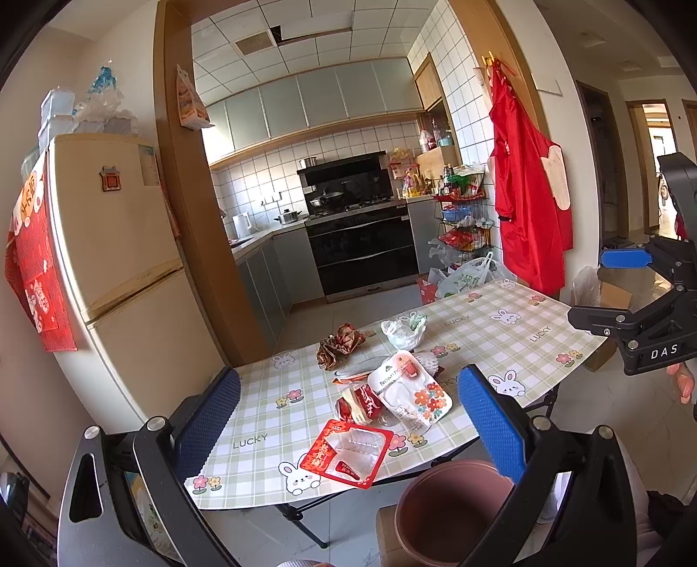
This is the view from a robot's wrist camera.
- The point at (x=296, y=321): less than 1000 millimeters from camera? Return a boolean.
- false
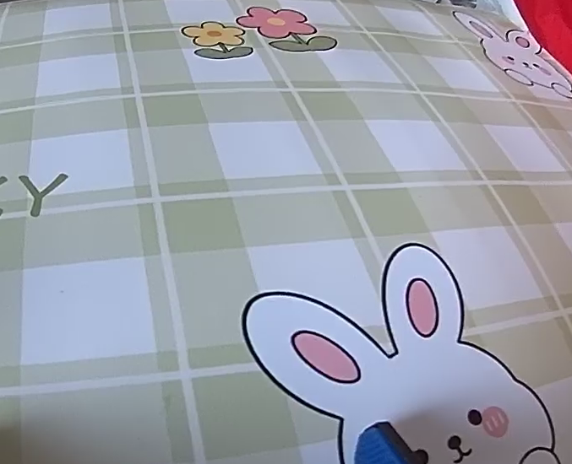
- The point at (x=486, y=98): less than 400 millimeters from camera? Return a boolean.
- true
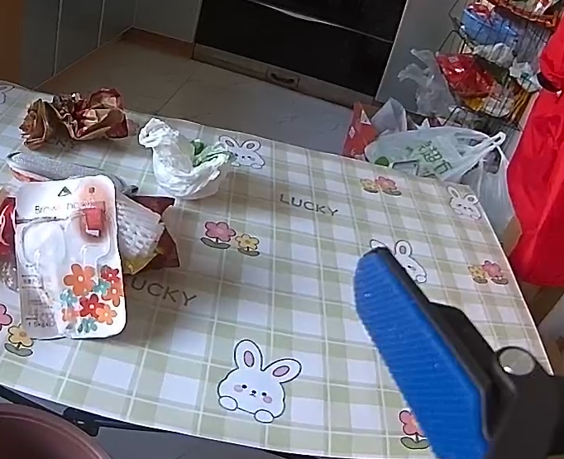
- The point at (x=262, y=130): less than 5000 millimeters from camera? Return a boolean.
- true
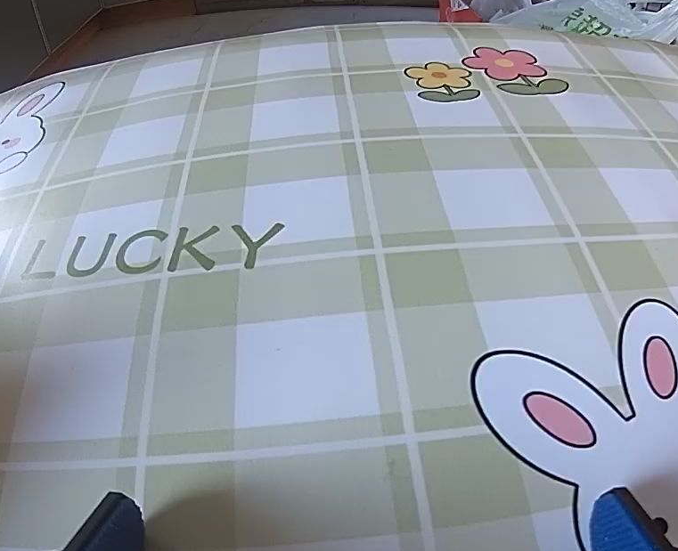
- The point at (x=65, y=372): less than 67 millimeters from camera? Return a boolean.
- false
